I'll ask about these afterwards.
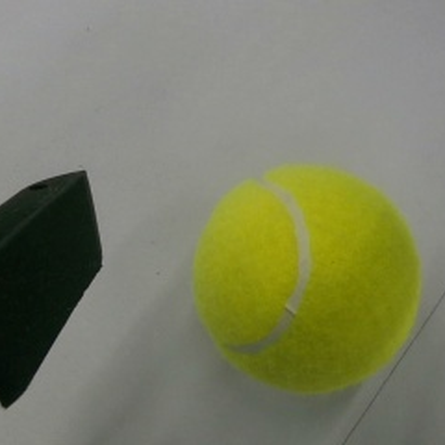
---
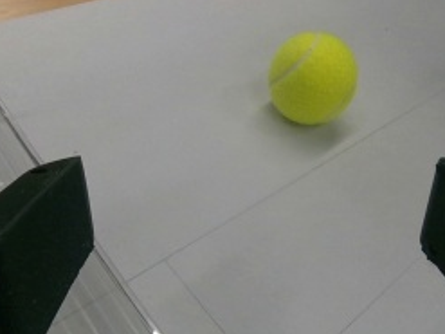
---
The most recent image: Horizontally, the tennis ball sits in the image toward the right.
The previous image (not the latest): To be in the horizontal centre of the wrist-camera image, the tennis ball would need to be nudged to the left.
